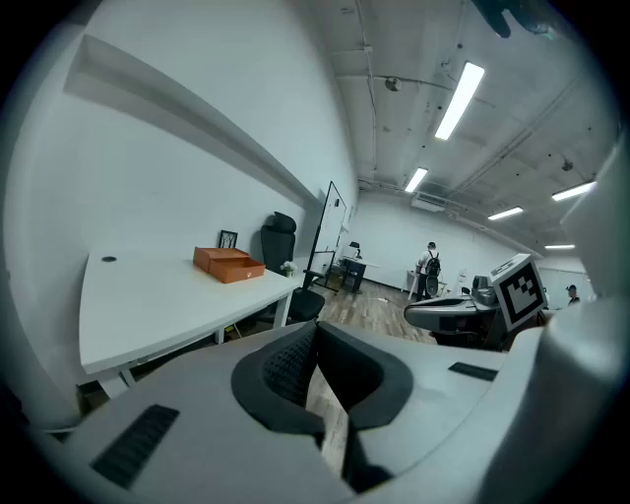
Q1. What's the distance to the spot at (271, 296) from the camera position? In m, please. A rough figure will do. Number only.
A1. 0.5

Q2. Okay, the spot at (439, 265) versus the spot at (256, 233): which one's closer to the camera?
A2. spot at (256, 233)

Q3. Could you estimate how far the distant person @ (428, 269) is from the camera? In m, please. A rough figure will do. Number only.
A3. 3.5

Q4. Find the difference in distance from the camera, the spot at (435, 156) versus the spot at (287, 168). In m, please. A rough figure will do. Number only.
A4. 1.4

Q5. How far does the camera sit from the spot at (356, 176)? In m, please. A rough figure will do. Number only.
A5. 4.3

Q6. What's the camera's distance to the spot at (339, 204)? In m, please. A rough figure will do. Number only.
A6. 2.5

